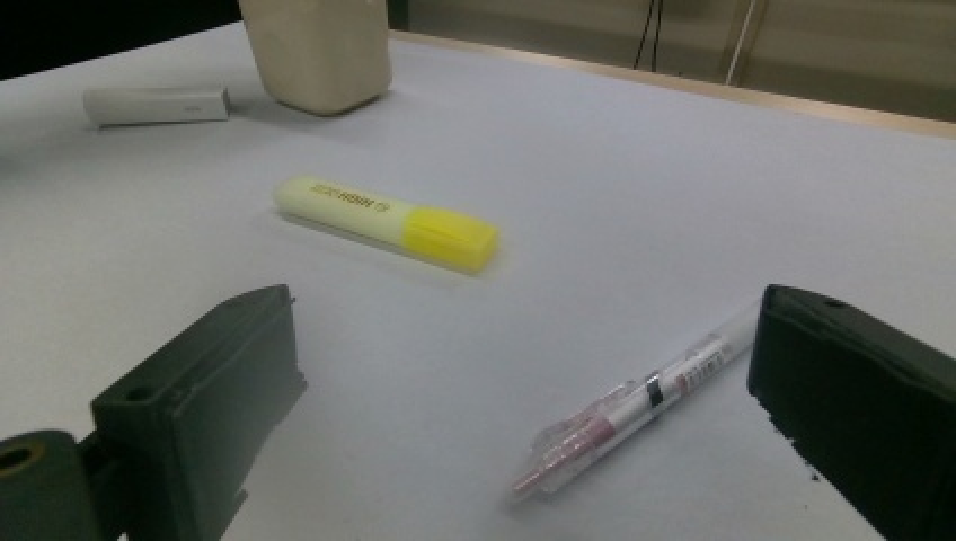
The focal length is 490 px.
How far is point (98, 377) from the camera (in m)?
0.177
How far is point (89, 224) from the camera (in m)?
0.253
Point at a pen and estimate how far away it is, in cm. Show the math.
Position in the image: (639, 400)
Opposite edges: (621, 385), (648, 422)
Apparent span = sqrt((648 - 621)^2 + (422 - 385)^2) = 46 px
Actual span ≈ 1.5 cm
Depth = focal length * actual span / apparent span = 490 * 1.5 / 46 = 16.0 cm
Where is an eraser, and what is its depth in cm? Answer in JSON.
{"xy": [156, 104], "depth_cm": 34.0}
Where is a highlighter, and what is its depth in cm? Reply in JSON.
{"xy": [384, 224], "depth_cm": 23.1}
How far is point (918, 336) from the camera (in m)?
0.190
